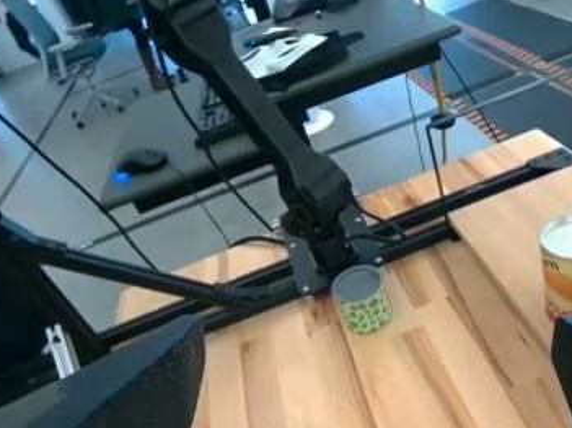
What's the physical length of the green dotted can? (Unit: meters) 0.085
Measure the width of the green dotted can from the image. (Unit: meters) 0.059
